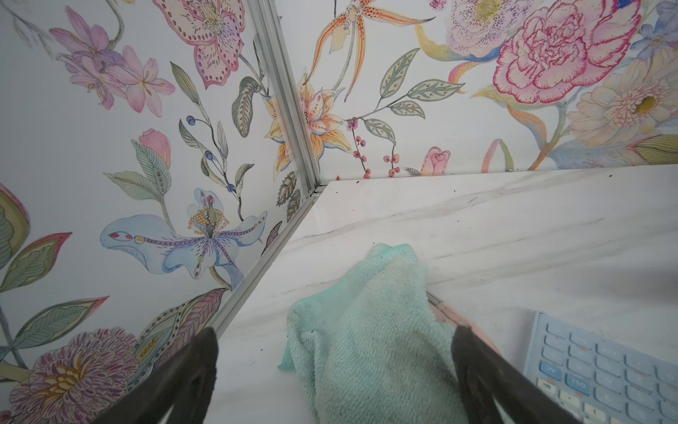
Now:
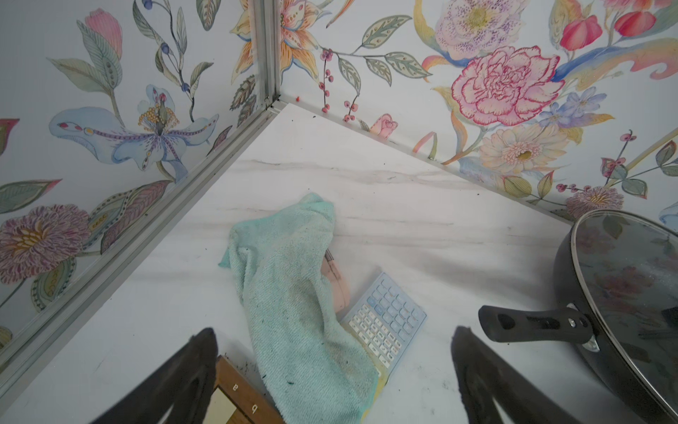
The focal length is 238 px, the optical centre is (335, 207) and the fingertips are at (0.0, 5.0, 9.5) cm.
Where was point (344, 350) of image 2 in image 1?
out of view
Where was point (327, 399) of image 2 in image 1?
out of view
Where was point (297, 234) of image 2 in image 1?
[374, 279]
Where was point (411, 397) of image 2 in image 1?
out of view
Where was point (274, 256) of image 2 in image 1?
[349, 318]
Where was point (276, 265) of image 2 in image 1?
[355, 331]
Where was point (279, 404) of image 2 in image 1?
out of view
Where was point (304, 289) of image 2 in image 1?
[414, 356]
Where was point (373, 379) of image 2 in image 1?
out of view
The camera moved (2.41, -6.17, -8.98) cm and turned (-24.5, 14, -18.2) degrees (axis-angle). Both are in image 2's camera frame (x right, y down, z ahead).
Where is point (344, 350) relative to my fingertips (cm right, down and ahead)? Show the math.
In image 1: out of view, so can't triangulate
Depth: about 25.4 cm
Right of the camera: about 0.9 cm
Down from the camera: about 14.3 cm
From the fingertips = (right, down, depth) - fingertips = (0.9, 14.3, 25.4) - (0.0, 5.0, 9.5) = (0.9, 9.3, 15.9) cm
Between the fingers? no
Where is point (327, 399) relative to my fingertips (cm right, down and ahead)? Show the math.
In image 1: out of view, so can't triangulate
Depth: about 23.7 cm
Right of the camera: about -0.9 cm
Down from the camera: about 17.9 cm
From the fingertips = (right, down, depth) - fingertips = (-0.9, 17.9, 23.7) - (0.0, 5.0, 9.5) = (-0.9, 12.9, 14.2) cm
Between the fingers? no
